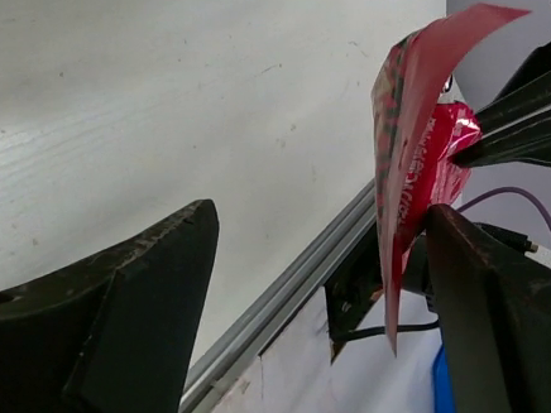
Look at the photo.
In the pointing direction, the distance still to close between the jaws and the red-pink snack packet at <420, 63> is 1 inch.
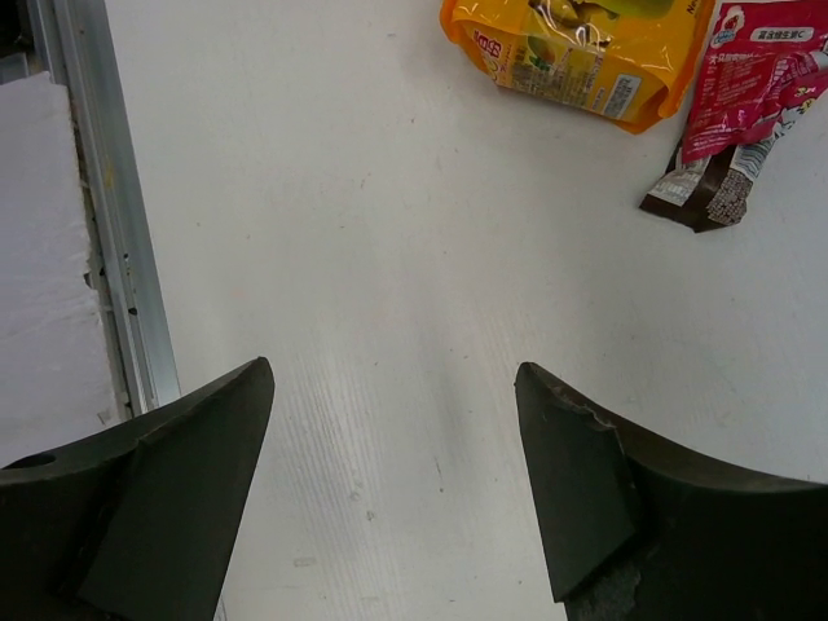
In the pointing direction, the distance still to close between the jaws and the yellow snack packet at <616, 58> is 8 inches.
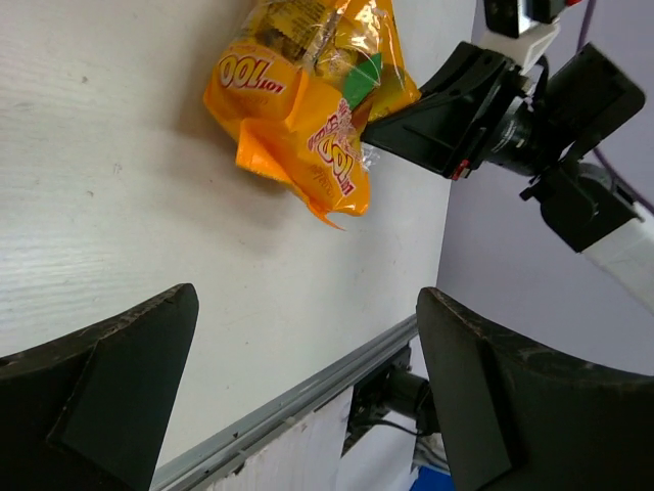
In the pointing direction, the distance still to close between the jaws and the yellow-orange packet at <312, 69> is 6 inches.
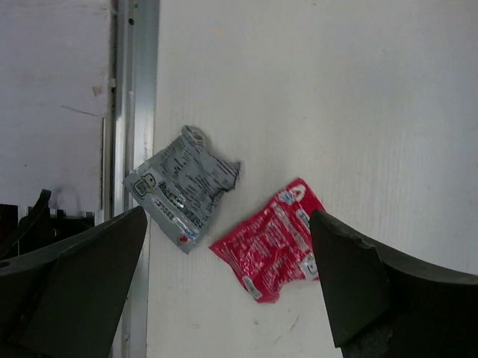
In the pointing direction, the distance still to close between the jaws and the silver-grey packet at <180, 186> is 3 inches.
